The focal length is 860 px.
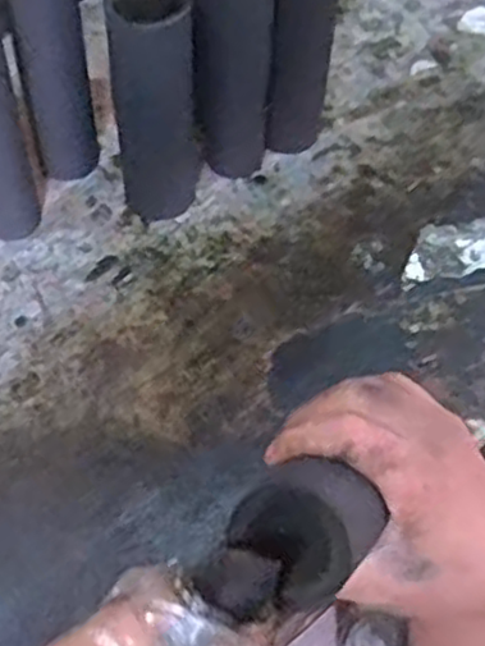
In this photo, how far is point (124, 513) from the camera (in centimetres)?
53.7

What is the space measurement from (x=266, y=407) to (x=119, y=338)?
4.75 inches

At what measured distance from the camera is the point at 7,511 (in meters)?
0.534

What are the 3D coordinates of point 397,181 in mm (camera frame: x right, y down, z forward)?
(128, -116, 733)

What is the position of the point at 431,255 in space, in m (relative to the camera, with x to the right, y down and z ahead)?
(0.147, -0.051, 0.685)

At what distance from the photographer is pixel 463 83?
2.643 feet

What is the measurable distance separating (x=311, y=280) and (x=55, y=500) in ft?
0.841

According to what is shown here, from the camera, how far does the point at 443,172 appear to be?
2.423 feet

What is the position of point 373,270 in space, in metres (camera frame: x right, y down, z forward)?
(0.100, -0.039, 0.670)

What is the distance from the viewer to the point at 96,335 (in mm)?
624

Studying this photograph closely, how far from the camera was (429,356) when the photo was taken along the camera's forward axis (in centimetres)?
62.4

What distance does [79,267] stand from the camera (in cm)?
66.2

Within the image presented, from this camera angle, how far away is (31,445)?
562 millimetres

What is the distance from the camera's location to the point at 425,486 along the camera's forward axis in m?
0.350
